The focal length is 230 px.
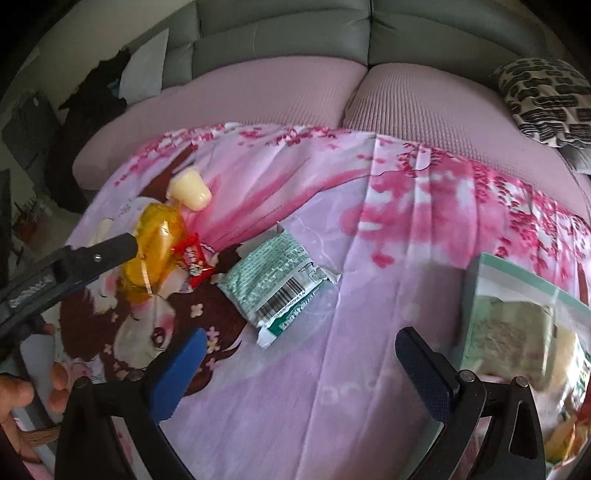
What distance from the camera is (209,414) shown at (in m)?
0.130

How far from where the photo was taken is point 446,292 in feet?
0.480

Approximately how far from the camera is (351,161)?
0.221 metres

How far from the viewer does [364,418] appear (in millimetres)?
117

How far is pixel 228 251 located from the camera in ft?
0.629

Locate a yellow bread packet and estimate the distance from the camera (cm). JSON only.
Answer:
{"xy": [155, 247], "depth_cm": 17.1}

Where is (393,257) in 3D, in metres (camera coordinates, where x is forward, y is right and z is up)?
(0.166, 0.073, 0.002)

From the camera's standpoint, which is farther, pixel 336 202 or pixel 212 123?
pixel 212 123

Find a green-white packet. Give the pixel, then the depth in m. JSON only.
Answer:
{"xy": [277, 286], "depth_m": 0.145}

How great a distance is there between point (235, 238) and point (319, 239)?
0.075m

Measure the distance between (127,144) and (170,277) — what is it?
1.957ft

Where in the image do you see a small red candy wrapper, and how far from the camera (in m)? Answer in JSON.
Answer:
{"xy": [194, 260], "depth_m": 0.174}

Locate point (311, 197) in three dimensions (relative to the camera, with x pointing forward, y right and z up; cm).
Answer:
(20.4, 1.1, 5.8)

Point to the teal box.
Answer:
(525,314)

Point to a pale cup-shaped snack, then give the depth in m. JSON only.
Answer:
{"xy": [188, 190], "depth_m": 0.202}

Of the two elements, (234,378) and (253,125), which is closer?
(234,378)

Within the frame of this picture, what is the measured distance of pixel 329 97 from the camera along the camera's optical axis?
371 mm

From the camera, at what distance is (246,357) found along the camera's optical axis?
149 millimetres

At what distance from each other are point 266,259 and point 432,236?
5.40 inches

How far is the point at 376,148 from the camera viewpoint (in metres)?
0.231

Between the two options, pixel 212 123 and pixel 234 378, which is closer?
pixel 234 378
